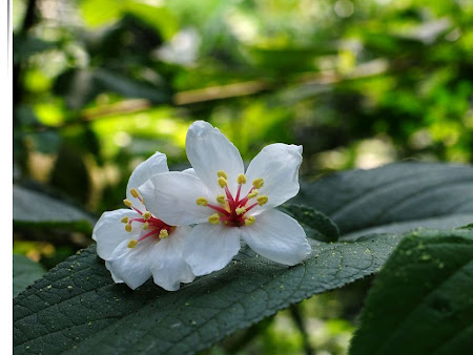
The flower stamen cluster at (235, 204) or the spot at pixel (167, 334), farther from camera? Tell me briefly.
The flower stamen cluster at (235, 204) is further away.
Is the white petal at (177, 199) less than 50 centimetres out from the lens?
Yep.
What is the distance between the flower stamen cluster at (235, 204) and the pair of white blossom at (202, 213), measured point to point (centimetres)? Tell me briefly.
1.1 centimetres or so.
Give me the range from the camera to the spot at pixel (383, 282). Report lengths in centimetres. Tell me briefly.
The spot at pixel (383, 282) sits about 21.5 centimetres away.
Is the pair of white blossom less than 20 centimetres out from the lens?
Nope.
Where along the depth axis is the spot at pixel (265, 169), counting from the camera (centimetres)? Tell me briefly.
It's roughly 25.9 centimetres from the lens.
